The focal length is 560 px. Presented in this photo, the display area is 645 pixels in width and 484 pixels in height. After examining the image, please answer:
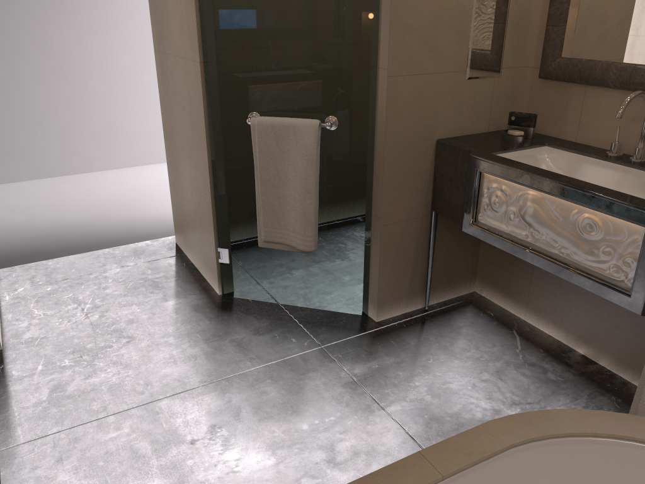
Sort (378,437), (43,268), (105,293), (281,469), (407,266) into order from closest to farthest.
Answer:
(281,469), (378,437), (407,266), (105,293), (43,268)

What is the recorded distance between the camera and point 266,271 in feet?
18.2

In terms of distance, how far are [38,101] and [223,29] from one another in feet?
6.15

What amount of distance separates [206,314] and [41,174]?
295cm

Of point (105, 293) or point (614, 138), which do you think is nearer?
point (614, 138)

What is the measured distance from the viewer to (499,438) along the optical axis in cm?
122

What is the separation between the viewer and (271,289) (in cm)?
543

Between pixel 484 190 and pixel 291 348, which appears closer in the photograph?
pixel 484 190

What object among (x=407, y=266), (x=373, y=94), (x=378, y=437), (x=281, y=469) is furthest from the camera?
(x=373, y=94)

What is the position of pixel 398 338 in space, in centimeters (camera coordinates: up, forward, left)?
(-44, 255, -35)

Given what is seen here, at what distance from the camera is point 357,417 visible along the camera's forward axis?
6.77ft

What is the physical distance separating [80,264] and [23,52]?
2.25 meters

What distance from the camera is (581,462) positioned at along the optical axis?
4.08 feet

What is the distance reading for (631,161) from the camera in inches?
83.4

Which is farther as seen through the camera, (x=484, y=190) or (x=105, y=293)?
(x=105, y=293)

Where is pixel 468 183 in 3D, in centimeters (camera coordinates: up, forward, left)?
(24, 227, -59)

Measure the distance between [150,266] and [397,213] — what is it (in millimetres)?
1542

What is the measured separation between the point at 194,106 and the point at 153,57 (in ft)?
8.72

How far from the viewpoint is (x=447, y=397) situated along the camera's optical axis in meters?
2.16

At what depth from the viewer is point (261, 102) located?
18.3ft

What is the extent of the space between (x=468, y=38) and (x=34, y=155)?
3.90 m

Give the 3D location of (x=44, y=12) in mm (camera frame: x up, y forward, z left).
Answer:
(1824, 4437, 2209)

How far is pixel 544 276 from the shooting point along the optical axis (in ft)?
8.31
